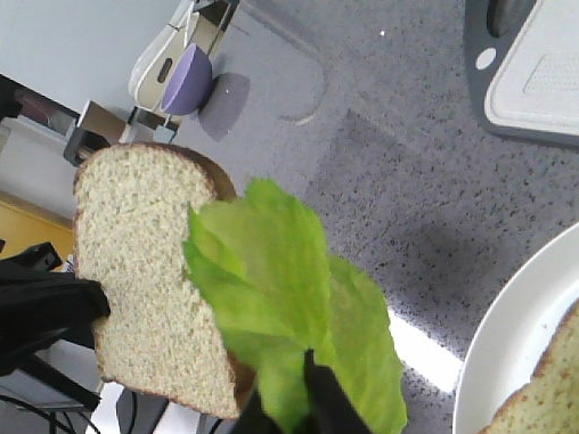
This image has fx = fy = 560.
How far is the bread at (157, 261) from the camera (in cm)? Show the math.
True span ≈ 13.8 cm
Edge pixels: (147, 143), (170, 399)
Span in pixels = √((170 − 147)² + (399 − 143)²) = 257 px
Depth = focal length × true span / span in pixels = 560 × 13.8 / 257 = 30.1 cm
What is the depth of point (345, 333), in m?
0.14
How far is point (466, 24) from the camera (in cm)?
40.3
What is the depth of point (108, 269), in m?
0.31
